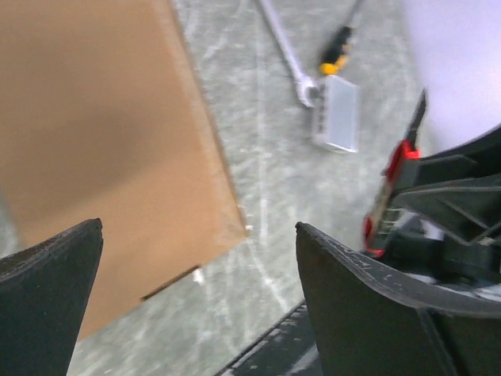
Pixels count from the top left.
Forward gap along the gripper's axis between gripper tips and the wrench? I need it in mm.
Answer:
~336 millimetres
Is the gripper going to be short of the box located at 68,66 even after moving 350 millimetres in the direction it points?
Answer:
nope
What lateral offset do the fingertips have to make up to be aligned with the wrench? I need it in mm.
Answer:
134 millimetres to the right
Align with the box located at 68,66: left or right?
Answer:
left
